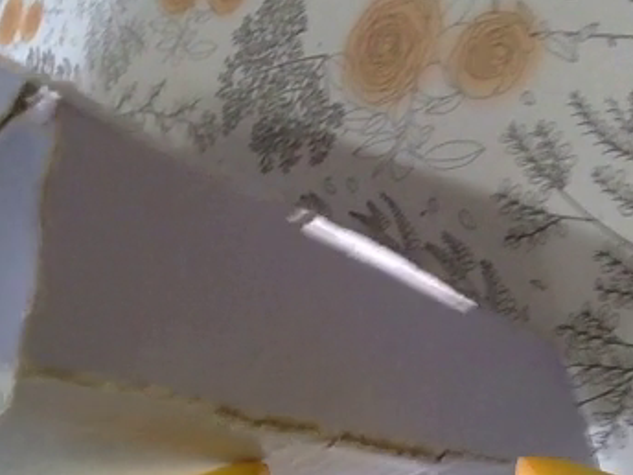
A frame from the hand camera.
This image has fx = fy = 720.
depth of the spot at pixel <91, 391> (cm): 7.1
depth at the spot at pixel <521, 383> (cm): 14.0
estimated 3D distance, the spot at pixel <587, 459> to the spot at pixel <521, 383> (cm): 3.0
the spot at pixel <159, 240> distance from lens (cm): 8.6
larger camera distance the spot at pixel <563, 199> or the spot at pixel <269, 146>: spot at pixel <269, 146>
